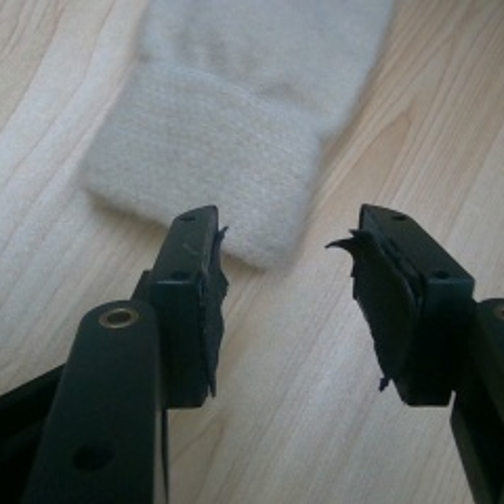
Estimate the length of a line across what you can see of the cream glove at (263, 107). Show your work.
Actual span ≈ 8.3 cm
Endpoints: (137, 54), (334, 138)
Span in pixels = sqrt((334 - 137)^2 + (138 - 54)^2) = 214 px
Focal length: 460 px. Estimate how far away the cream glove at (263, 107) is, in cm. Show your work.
Distance from the camera = focal length * actual span / span in pixels = 460 * 8.3 / 214 = 17.8 cm
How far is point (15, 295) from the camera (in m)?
0.141
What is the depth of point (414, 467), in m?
0.147
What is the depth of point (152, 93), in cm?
16.5
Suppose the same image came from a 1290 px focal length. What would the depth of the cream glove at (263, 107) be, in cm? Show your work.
Distance from the camera = focal length * actual span / span in pixels = 1290 * 8.3 / 214 = 50.0 cm
